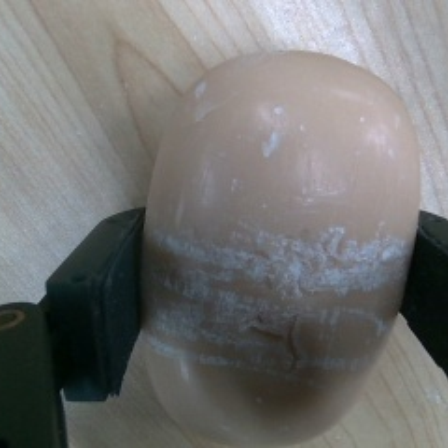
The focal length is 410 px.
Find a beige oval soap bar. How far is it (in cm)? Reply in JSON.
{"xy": [282, 204], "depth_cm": 6.6}
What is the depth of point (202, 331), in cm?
7.3
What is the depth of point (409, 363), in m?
0.116
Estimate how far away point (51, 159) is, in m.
0.094
